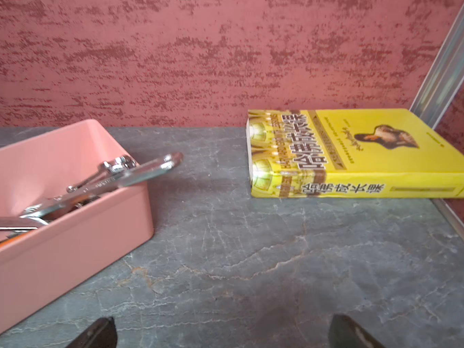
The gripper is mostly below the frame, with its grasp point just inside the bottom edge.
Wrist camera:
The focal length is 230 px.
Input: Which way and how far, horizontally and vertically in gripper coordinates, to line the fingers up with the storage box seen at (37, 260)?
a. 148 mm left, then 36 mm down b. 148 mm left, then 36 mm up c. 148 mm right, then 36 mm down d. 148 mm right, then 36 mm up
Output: a.
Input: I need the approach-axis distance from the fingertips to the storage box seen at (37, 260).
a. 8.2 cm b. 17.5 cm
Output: a.
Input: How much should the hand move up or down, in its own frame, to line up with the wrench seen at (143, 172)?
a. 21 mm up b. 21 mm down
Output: a.
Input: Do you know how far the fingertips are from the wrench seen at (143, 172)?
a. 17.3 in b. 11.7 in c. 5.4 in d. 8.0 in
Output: c.
